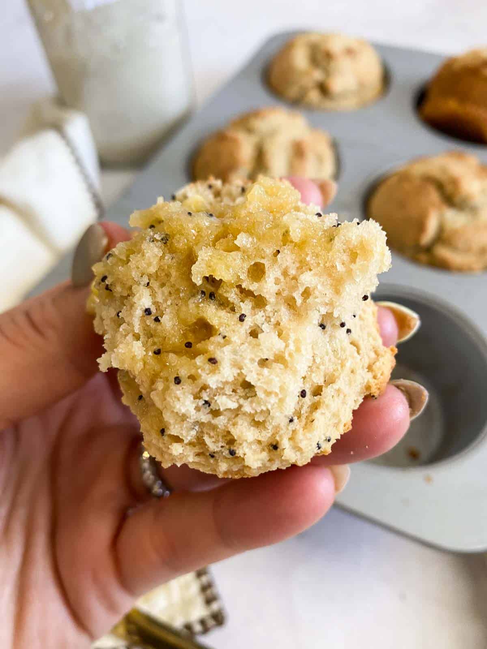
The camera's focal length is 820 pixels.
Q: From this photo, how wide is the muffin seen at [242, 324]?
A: 5.5 cm
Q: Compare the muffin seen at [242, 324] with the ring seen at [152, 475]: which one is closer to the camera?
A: the muffin
